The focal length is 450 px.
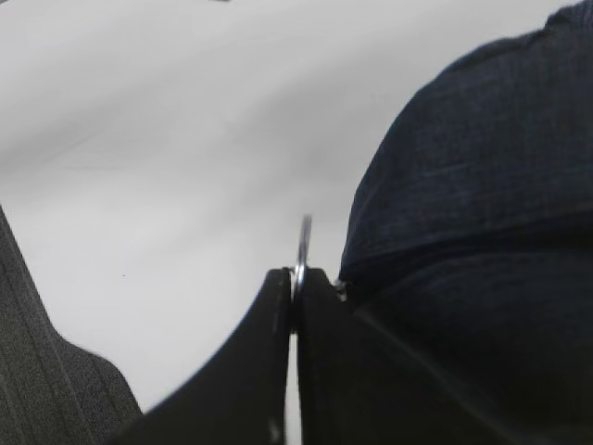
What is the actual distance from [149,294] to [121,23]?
0.36 m

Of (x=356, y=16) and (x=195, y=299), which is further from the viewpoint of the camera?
(x=356, y=16)

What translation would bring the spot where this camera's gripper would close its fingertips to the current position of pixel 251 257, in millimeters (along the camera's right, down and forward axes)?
(-34, 13, 215)

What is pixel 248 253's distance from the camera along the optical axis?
1.111ft

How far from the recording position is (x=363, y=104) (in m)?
0.42

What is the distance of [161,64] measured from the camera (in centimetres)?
48.3

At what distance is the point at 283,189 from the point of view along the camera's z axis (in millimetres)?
370

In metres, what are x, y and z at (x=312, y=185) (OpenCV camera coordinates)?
(0.011, -0.016, 0.369)

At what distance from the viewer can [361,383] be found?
0.232 ft

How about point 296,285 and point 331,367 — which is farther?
point 296,285

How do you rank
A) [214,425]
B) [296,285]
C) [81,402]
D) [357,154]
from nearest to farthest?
[214,425] < [296,285] < [81,402] < [357,154]

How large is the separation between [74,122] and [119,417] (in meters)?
0.28

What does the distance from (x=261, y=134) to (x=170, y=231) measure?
120 mm

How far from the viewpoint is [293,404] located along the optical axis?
28.8 centimetres

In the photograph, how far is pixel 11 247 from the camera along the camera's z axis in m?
0.36

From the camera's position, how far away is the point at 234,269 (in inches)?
13.07

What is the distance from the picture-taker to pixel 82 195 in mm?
387

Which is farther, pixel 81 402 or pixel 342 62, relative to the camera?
pixel 342 62

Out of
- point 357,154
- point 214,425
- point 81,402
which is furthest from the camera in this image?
point 357,154

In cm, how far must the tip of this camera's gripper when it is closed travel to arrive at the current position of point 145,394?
21.3

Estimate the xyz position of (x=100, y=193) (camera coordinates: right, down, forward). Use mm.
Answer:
(-167, -10, 386)

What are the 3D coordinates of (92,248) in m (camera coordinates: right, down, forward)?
(-0.159, 0.033, 0.353)

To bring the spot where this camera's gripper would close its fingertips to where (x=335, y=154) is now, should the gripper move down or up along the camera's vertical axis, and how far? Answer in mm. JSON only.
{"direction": "up", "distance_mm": 69}

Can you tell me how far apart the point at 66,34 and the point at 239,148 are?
294 millimetres

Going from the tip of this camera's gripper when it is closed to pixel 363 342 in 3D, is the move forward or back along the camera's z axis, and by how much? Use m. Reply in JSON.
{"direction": "back", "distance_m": 0.038}

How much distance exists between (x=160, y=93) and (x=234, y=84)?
0.07m

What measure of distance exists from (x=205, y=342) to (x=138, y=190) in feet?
0.49
